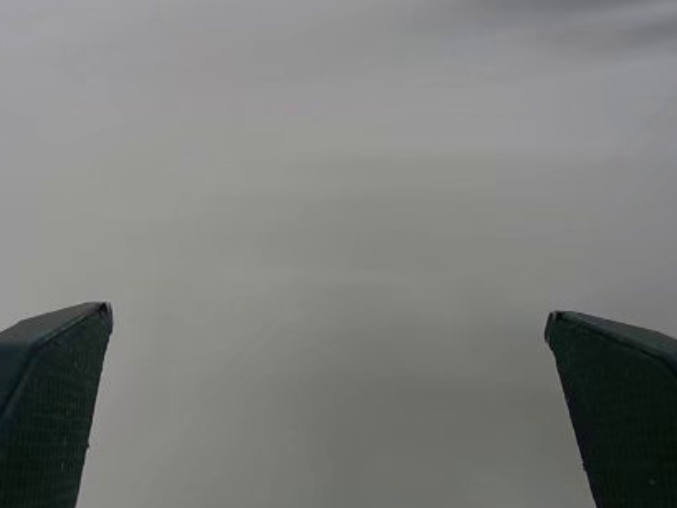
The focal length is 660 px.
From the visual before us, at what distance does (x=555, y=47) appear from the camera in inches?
10.96

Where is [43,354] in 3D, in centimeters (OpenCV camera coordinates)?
(-3.4, 1.2, 7.2)

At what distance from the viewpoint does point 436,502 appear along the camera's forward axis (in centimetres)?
11.7

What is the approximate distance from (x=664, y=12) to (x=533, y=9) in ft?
0.17

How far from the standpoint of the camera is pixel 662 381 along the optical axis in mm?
77

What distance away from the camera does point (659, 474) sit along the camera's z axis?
75 millimetres

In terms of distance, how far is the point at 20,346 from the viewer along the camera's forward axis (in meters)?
0.07

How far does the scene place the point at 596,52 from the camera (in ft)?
0.89

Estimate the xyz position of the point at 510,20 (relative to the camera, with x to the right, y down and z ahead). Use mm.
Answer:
(76, -104, 303)

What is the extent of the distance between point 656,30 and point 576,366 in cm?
23.6

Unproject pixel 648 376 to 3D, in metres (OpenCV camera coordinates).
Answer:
(0.037, 0.015, 0.080)

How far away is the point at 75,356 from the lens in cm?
8.3

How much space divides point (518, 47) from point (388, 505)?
21.9 cm

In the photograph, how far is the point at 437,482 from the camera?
119 mm

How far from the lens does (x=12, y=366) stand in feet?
0.22
